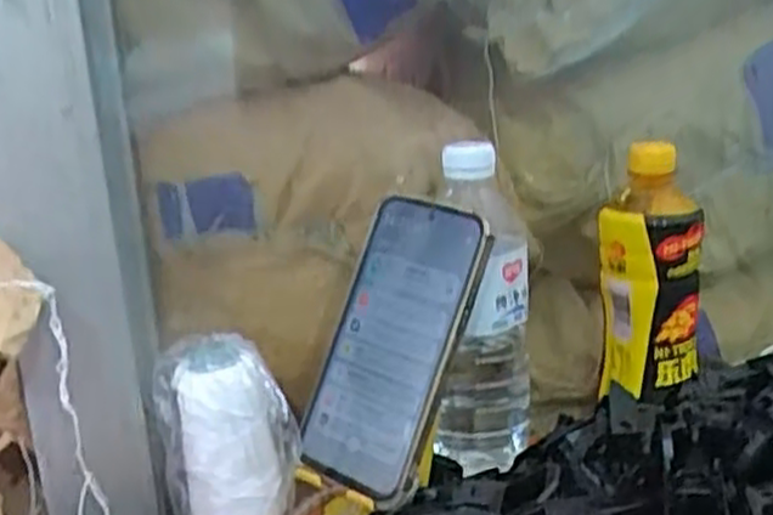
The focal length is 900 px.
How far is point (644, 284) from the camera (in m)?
0.58
